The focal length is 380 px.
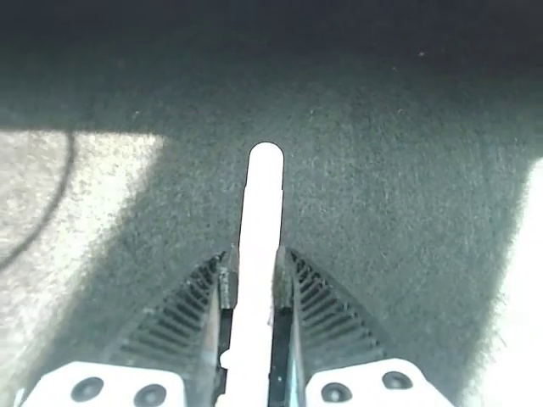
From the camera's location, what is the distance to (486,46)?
7.13 inches

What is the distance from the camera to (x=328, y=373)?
0.079 metres

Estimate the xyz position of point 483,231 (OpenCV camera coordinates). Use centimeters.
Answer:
(8.4, 1.1, 16.1)

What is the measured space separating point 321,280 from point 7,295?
0.401ft

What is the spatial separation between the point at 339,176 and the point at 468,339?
82 millimetres

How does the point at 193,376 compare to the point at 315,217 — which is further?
the point at 315,217

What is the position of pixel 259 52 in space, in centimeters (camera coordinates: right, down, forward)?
(-1.1, -7.1, 17.9)

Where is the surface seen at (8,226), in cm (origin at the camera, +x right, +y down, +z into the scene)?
(-11.0, 0.9, 15.3)

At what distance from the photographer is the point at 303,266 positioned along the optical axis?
12.4 cm

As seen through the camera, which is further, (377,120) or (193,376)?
(377,120)

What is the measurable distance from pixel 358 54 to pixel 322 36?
0.75 inches

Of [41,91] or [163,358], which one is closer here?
[163,358]

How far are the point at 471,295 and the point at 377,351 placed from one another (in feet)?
0.278

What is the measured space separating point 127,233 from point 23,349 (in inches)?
2.18

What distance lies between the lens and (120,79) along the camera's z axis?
17.3 cm

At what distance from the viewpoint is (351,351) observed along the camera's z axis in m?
0.089

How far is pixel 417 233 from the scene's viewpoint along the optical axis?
0.524 feet

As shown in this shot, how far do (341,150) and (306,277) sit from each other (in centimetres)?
7.2

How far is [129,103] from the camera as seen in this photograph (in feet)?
0.560

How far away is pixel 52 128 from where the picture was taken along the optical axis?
166mm

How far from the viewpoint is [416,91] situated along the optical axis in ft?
0.583
